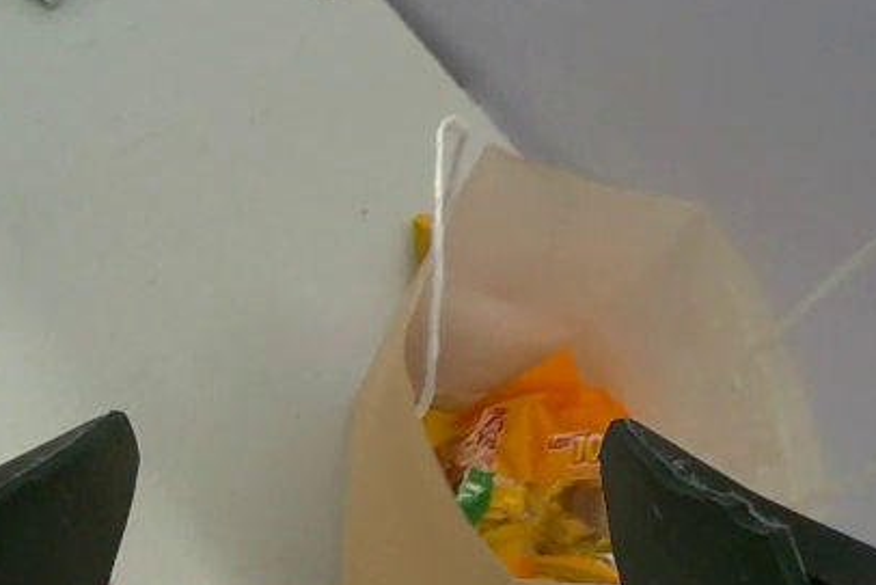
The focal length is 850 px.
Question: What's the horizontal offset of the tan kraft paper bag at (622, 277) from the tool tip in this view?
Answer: The TCP must translate sideways to align with the tan kraft paper bag, by 0.118m right.

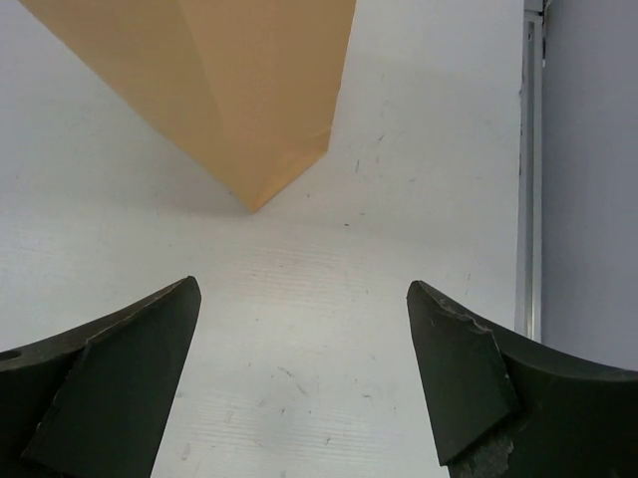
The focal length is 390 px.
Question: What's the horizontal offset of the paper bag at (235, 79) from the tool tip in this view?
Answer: The TCP must translate sideways to align with the paper bag, by 0.042m left.

